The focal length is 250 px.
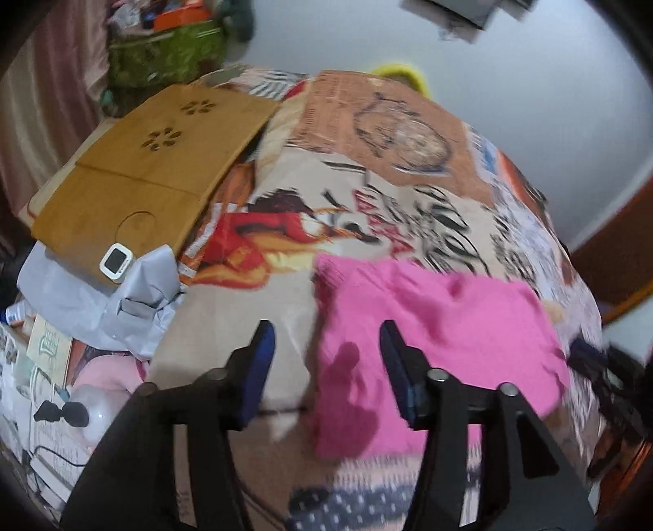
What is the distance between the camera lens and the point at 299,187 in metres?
0.312

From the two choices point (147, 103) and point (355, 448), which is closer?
point (355, 448)

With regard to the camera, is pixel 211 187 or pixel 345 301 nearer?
pixel 345 301

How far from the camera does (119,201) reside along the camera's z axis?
0.878 feet

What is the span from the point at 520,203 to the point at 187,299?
0.607m

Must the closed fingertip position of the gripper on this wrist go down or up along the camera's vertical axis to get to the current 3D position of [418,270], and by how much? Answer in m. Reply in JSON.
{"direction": "up", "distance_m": 0.029}

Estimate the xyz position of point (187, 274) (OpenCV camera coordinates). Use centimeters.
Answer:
(-18.0, 1.4, 28.7)

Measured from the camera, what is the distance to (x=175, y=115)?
1.244ft

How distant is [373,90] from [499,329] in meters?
0.548

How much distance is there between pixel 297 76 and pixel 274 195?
0.621 meters

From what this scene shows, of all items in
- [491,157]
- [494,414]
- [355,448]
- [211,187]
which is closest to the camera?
[494,414]

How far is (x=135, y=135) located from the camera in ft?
1.058

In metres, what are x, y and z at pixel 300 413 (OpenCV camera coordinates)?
(-0.020, 0.109, 0.158)

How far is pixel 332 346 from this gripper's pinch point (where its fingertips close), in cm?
2.6

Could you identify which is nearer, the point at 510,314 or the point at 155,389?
the point at 155,389

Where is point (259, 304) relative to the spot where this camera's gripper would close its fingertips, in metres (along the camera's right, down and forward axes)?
(-0.052, -0.003, 0.056)

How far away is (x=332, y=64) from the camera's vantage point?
100.1 centimetres

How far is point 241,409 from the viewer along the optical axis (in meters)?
0.063

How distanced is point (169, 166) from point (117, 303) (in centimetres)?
24.2

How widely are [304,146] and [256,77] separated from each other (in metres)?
0.459

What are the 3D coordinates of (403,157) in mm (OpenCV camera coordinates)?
(152, -214, 454)

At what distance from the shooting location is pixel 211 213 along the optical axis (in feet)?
1.143

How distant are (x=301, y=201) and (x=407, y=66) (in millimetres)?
1206

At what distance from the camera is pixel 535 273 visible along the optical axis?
28.2cm

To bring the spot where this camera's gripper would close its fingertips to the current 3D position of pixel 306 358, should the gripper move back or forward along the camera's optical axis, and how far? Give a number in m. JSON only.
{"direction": "forward", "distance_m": 0.048}

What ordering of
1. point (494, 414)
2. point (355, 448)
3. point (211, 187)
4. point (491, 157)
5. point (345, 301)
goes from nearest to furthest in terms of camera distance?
1. point (494, 414)
2. point (355, 448)
3. point (345, 301)
4. point (211, 187)
5. point (491, 157)

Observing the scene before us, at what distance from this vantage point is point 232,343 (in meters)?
0.170
